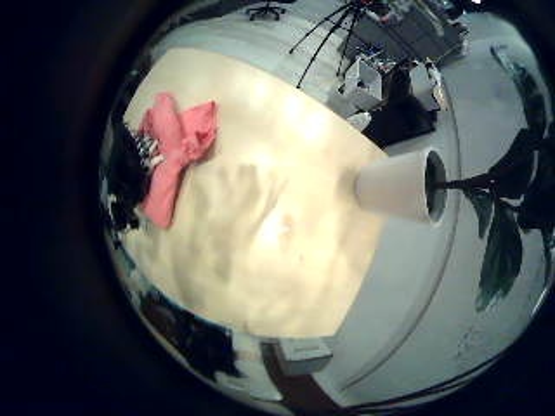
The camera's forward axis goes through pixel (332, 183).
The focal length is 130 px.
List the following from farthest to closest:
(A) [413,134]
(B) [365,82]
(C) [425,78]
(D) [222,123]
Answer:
(B) [365,82]
(A) [413,134]
(C) [425,78]
(D) [222,123]

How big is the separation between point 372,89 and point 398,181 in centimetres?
131.6

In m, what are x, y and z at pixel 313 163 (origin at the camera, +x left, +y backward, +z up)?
(0.052, -0.334, 0.051)

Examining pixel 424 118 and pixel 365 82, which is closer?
pixel 424 118

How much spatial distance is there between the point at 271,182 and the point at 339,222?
8.30 inches

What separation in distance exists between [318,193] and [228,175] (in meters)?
0.221

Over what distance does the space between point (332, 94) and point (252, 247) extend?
149.9 cm

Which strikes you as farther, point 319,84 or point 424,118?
point 319,84

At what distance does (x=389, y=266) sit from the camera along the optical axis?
2.417 ft

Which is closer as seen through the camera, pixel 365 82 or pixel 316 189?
pixel 316 189

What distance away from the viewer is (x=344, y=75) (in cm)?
130.9

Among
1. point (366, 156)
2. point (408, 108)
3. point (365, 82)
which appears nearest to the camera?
point (366, 156)

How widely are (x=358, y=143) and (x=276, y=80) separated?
315mm

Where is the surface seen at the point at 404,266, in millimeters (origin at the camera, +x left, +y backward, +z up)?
(-446, -654, -513)

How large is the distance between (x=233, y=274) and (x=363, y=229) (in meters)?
0.391

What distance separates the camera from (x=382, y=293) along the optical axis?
26.22 inches

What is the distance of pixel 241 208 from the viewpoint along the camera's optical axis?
0.249 m

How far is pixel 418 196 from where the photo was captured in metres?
0.216

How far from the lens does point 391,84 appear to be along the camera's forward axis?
37.04 inches

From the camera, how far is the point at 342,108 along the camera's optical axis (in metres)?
1.272

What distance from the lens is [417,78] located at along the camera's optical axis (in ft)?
2.178

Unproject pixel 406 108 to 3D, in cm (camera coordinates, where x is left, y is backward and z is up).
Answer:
(-55.2, -80.6, 56.2)

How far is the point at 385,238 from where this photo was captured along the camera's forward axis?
33.74 inches
